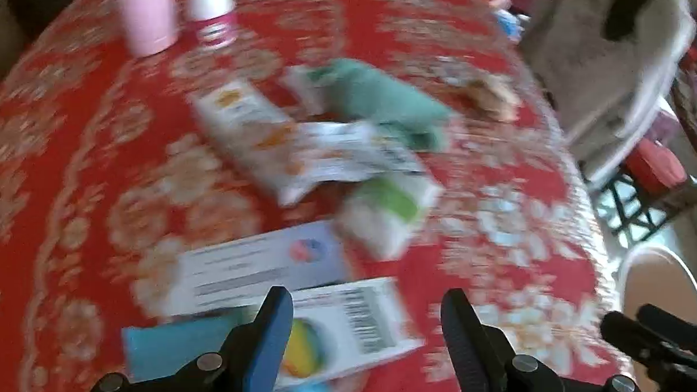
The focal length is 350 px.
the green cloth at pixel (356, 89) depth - 27.9 centimetres
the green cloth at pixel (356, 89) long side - 13.2 centimetres
